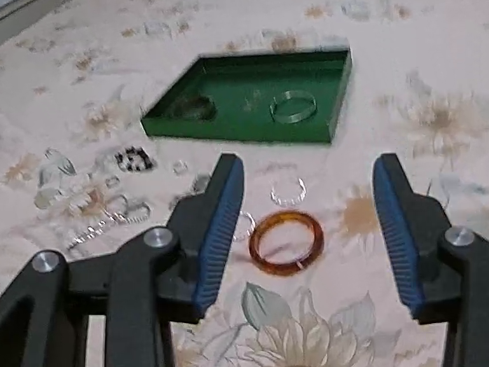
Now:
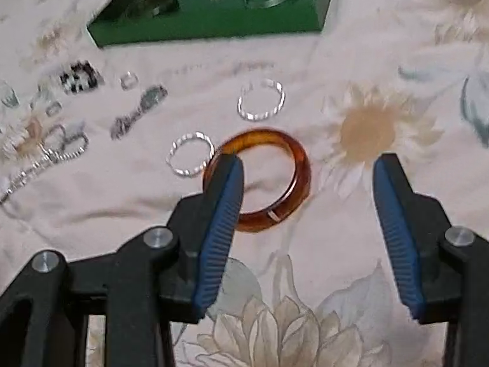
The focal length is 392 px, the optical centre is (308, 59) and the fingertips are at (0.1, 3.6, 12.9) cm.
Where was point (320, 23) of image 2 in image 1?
[330, 137]
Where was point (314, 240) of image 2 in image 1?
[326, 280]
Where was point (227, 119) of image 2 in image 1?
[264, 203]
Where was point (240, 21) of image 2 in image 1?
[269, 131]
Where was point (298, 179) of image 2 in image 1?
[316, 244]
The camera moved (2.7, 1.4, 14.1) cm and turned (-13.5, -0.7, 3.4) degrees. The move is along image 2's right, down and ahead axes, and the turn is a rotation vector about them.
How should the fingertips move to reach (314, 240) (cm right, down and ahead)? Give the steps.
In image 1: (326, 280)
Lens distortion: too large to triangulate
Depth by eye: about 21.1 cm
Right of the camera: about 0.3 cm
Down from the camera: about 10.5 cm
From the fingertips = (right, down, depth) - fingertips = (0.3, 10.5, 21.1) - (0.1, 3.6, 12.9) = (0.2, 6.9, 8.2) cm
Between the fingers? no
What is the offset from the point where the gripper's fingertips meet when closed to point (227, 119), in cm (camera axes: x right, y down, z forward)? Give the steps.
In image 1: (264, 203)
Lens distortion: small
Corrected for the turn = (264, 203) rotated by (13.5, 0.7, -3.4) degrees = (277, 107)
Disparity in x = 277 - 227 = 50 px
Pixels from centre = 277 - 308 = -31 px
Depth = (focal length * move right - pixels from centre * move ahead) / disparity = (392 * 2.7 - (-31) * 14.1) / 50 = (1058.4 - (-437.1)) / 50 = 1495.5 / 50 = 29.9 cm
Right of the camera = (x - centre x) * depth / focal length = (227 - 308) * 29.9 / 392 = -6.2 cm
Down from the camera = (y - centre y) * depth / focal length = (119 - 59) * 29.9 / 392 = 4.6 cm
From the fingertips = (right, down, depth) - fingertips = (-6.2, 4.6, 29.9) - (0.1, 3.6, 12.9) = (-6.3, 1.0, 17.0) cm
Between the fingers? no
